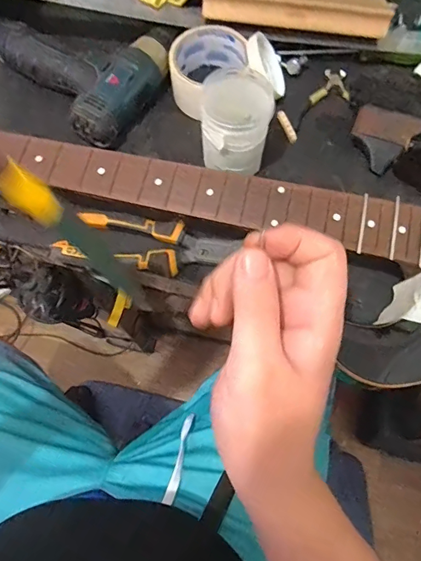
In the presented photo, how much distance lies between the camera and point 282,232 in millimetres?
228

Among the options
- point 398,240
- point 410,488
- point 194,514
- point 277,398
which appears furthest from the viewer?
point 410,488

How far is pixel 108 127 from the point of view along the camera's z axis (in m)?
0.453

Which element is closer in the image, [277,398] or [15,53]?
[277,398]

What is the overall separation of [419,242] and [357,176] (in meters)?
0.131

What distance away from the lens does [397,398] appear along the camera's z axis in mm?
926

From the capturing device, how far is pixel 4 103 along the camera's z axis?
50.8 cm

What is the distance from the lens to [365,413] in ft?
3.218

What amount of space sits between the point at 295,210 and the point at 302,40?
0.256 m

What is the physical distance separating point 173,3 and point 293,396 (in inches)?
18.63

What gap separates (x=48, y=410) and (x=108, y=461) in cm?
11.7

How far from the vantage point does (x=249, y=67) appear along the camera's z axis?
469 mm

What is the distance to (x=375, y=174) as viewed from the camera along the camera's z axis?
46.0 cm

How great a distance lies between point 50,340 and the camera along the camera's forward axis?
3.850ft

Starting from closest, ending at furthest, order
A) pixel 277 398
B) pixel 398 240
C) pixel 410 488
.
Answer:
1. pixel 277 398
2. pixel 398 240
3. pixel 410 488

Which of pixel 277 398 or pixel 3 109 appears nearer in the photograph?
pixel 277 398

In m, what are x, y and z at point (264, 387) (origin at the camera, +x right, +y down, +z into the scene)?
(0.027, 0.053, 0.213)

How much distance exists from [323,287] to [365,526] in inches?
40.26

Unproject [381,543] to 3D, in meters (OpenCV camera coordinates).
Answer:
(0.407, 0.625, 1.004)

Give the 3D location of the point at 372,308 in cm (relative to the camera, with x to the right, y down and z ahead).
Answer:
(15.7, 2.7, 41.4)

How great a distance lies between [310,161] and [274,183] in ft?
0.361

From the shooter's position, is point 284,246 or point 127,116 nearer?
point 284,246

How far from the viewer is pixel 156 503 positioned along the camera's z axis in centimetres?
48.3
